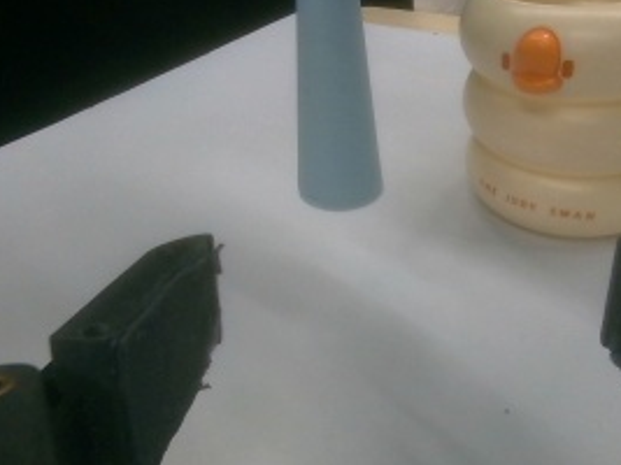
Operator: Let me check the distance from point (394, 456) to point (433, 354). In cm, please. Round it.
Robot: 4
Operator: Which is farther from the spot the photo was taken from, point (266, 424) or point (461, 149)?
Robot: point (461, 149)
Operator: Please tell me whether point (433, 354) or point (394, 456) is farther from the camera.
Robot: point (433, 354)
Operator: Looking at this photo, what's the depth of point (145, 442) in cm? Round it.
Robot: 7
Operator: From this vantage point, how far off is point (10, 147) in cm? Round it.
Robot: 43
Operator: What distance separates point (66, 275) from the camera in cm? Round it.
Robot: 28
